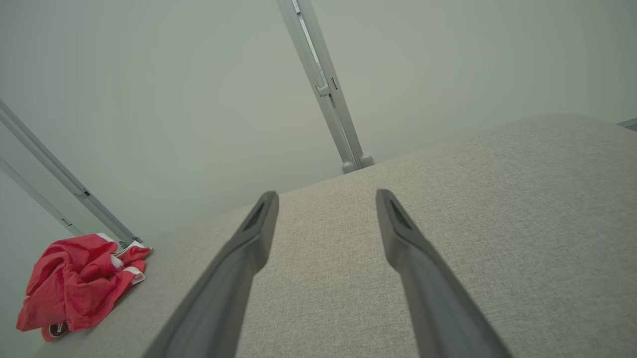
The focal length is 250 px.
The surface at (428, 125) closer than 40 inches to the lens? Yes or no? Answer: yes
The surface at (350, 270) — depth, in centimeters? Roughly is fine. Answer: 27 centimeters.
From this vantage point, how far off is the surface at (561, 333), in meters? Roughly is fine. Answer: Roughly 0.16 meters from the viewpoint.
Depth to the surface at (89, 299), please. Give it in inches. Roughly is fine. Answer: The depth is 15 inches.
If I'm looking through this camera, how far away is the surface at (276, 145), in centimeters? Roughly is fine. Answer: About 76 centimeters.
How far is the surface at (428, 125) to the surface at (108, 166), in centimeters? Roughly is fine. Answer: About 106 centimeters.
